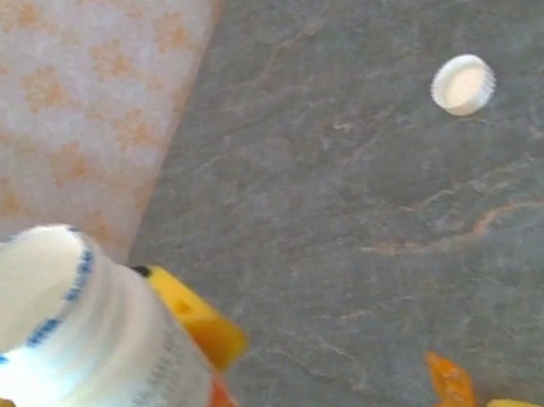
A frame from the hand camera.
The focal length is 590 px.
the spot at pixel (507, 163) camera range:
0.39 m
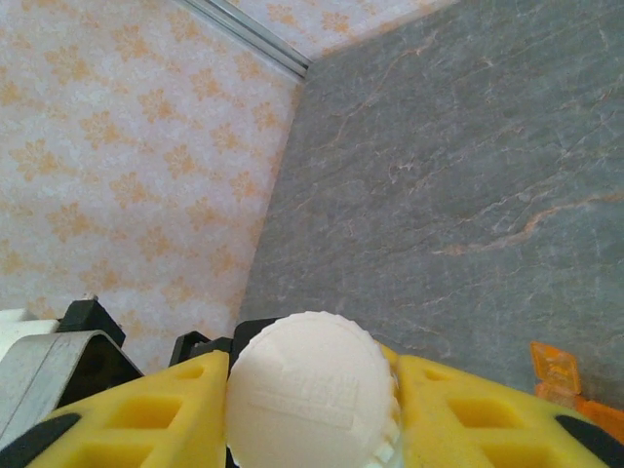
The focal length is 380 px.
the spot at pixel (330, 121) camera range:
0.61 m
